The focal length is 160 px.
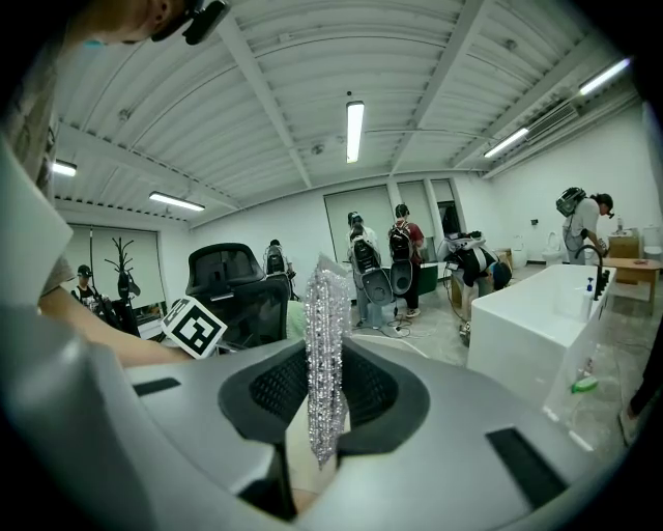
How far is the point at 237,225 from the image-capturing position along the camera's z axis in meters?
3.558

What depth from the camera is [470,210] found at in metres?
3.092

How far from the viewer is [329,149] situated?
93.28 inches

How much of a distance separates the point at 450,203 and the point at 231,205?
5456 millimetres

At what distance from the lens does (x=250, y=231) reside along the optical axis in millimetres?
3539

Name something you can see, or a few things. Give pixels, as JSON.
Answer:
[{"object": "glittery mesh scrubber", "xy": [326, 332]}]

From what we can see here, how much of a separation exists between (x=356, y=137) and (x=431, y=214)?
108.41 inches

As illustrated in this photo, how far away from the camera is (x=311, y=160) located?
2572mm

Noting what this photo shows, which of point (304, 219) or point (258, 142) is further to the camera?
point (304, 219)

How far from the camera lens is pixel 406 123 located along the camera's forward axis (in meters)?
1.840

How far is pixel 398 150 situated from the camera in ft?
8.227

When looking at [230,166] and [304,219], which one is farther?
[304,219]

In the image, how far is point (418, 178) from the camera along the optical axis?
329.0cm

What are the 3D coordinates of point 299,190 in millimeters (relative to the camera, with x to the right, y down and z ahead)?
(-688, -1613, 3302)

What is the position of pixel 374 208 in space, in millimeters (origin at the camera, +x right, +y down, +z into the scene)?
(1032, -1246, 3494)

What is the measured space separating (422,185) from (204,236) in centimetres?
592.8

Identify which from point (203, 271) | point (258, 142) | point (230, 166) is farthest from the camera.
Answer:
point (230, 166)

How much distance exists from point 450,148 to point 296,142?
3.153m
